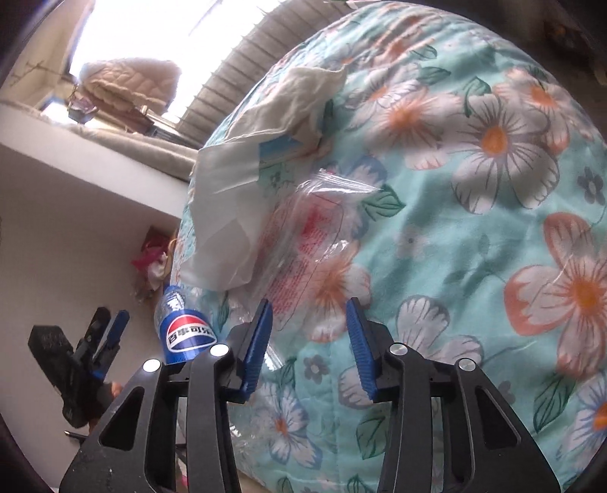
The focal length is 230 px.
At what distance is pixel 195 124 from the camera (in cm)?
195.1

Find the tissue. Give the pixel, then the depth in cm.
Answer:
(231,212), 16.9 cm

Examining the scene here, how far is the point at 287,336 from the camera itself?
0.420 feet

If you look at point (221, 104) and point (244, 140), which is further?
point (221, 104)

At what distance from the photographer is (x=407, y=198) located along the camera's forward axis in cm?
10.0

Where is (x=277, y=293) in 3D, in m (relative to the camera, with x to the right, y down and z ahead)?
(-0.020, 0.028, 0.146)

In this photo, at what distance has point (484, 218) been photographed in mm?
73

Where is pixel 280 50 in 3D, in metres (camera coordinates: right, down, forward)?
(-0.252, -1.732, 1.471)

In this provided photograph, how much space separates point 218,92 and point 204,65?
1.063 ft

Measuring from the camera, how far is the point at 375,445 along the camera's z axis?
74 mm

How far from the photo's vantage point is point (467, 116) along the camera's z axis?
77mm

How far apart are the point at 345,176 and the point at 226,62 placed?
2231 mm

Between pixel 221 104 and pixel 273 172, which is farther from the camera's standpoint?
pixel 221 104

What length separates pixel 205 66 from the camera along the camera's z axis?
4.770ft

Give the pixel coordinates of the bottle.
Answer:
(182, 326)

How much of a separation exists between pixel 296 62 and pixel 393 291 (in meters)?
0.31

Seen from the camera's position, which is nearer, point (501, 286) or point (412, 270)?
point (501, 286)

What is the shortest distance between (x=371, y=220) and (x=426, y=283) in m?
0.04

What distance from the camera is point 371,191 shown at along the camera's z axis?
0.380ft
